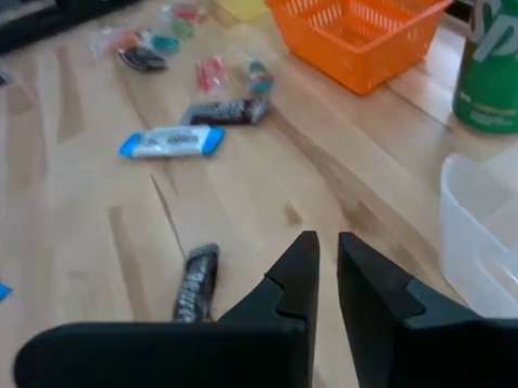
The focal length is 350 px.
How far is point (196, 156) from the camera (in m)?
0.32
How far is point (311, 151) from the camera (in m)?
0.30
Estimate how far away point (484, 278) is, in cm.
20.9
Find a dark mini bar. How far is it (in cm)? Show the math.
Pixel: (196, 282)
Edges: (181, 280), (214, 285)
Size in the image = √((214 − 181)² + (285 − 280)²) = 33 px
Actual size ≈ 2.1 cm
Distance from the camera = focal length × actual size ÷ size in the image = 350 × 2.1 ÷ 33 = 22.3 cm
